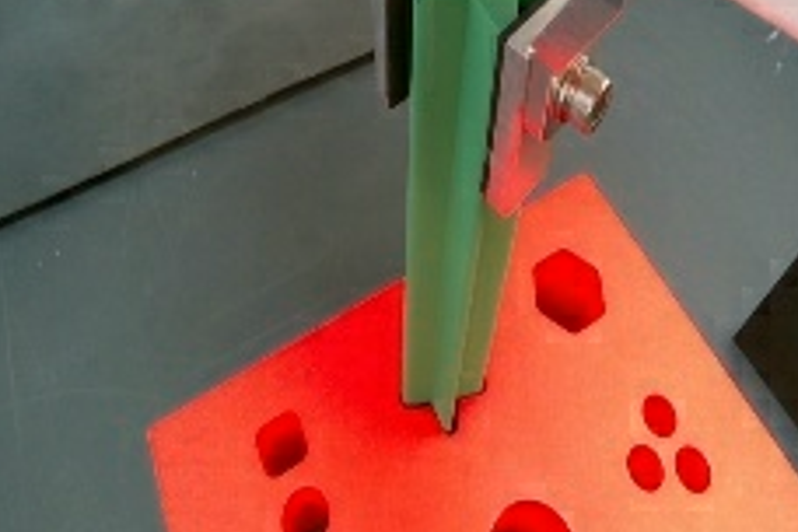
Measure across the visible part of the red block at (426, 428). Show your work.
Actual size ≈ 25.4 cm
Opposite edges: (155, 428), (761, 428)
Size in the image = 761 − 155 = 606 px
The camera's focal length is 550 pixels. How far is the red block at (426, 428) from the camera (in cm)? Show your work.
Distance from the camera = focal length × actual size ÷ size in the image = 550 × 25.4 ÷ 606 = 23.1 cm
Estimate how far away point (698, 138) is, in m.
0.380
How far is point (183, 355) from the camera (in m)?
0.291
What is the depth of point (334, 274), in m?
0.318
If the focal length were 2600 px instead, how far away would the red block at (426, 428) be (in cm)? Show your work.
Distance from the camera = focal length × actual size ÷ size in the image = 2600 × 25.4 ÷ 606 = 109.0 cm
